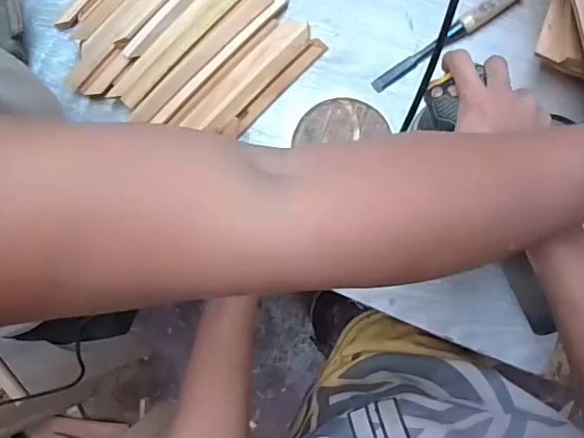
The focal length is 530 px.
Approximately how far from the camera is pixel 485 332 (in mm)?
526

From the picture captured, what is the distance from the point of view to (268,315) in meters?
1.411

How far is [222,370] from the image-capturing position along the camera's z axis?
1.502 ft

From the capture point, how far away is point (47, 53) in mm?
663

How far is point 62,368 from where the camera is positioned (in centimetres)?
112.7

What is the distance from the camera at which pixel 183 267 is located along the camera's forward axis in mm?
237

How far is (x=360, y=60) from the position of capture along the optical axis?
22.86 inches

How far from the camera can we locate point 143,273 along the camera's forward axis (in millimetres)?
236

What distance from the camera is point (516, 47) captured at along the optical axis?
543mm
